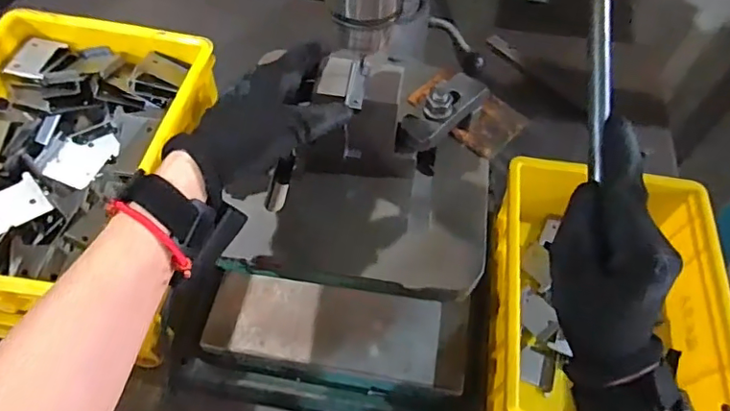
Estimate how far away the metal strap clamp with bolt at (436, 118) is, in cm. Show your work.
Endpoints: (397, 151), (476, 79)
Real size ≈ 9.6 cm
Apparent size = sqrt((476 - 397)^2 + (151 - 79)^2) = 107 px
Focal length ≈ 540 px
Distance = focal length * real size / apparent size = 540 * 9.6 / 107 = 48.4 cm
